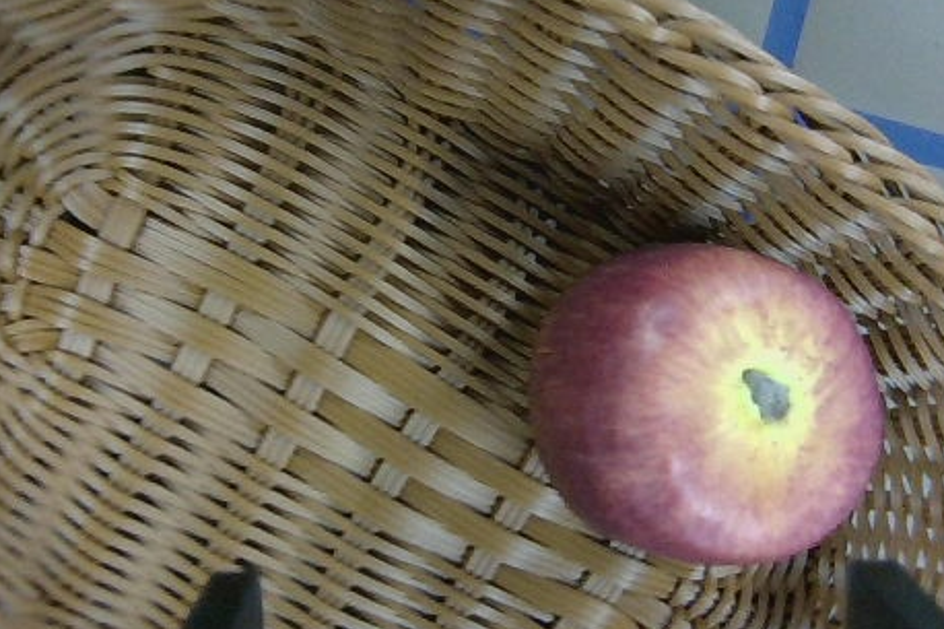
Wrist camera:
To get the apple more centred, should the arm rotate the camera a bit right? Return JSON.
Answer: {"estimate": "yes"}
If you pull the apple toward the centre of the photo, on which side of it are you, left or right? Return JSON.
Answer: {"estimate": "left"}
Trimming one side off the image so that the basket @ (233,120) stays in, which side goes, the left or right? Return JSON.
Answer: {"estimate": "right"}
